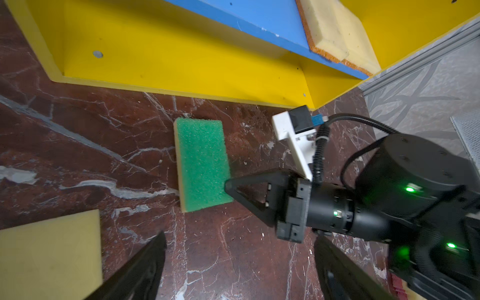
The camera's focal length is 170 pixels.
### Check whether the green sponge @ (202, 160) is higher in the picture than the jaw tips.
Yes.

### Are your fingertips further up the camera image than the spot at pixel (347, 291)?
Yes.

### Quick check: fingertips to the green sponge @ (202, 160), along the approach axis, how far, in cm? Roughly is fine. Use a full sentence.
In the gripper's forward direction, the gap from the tips to the green sponge @ (202, 160) measures 14 cm.

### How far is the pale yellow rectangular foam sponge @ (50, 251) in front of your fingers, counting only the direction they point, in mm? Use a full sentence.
The approach depth from the fingertips to the pale yellow rectangular foam sponge @ (50, 251) is about 34 mm.

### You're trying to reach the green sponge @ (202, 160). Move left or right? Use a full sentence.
The green sponge @ (202, 160) lies to the gripper's left.

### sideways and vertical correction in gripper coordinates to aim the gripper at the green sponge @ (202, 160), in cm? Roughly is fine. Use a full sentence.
The sideways and vertical offset from the gripper's axis to the green sponge @ (202, 160) is 5 cm left and 3 cm down.

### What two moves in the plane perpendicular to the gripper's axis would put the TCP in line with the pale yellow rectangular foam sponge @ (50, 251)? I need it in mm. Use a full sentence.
The sideways and vertical offset from the gripper's axis to the pale yellow rectangular foam sponge @ (50, 251) is 162 mm left and 51 mm down.

